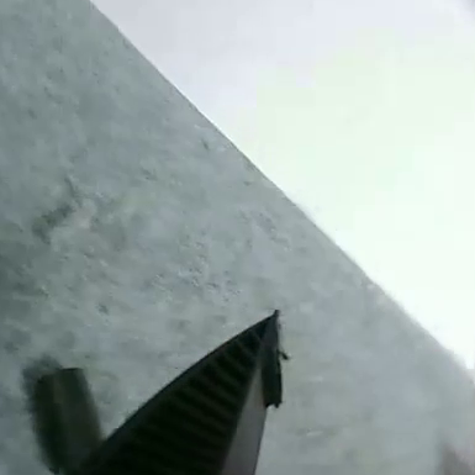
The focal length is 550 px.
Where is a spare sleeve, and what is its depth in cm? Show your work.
Location: (61, 413)
Edges: (35, 429), (97, 415)
Apparent size = sqrt((97 - 35)^2 + (429 - 415)^2) = 64 px
Physical size: about 2.1 cm
Distance from the camera = focal length * physical size / apparent size = 550 * 2.1 / 64 = 18.0 cm
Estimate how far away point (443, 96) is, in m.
0.409
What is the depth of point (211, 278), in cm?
31.0
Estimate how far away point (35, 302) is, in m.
0.217
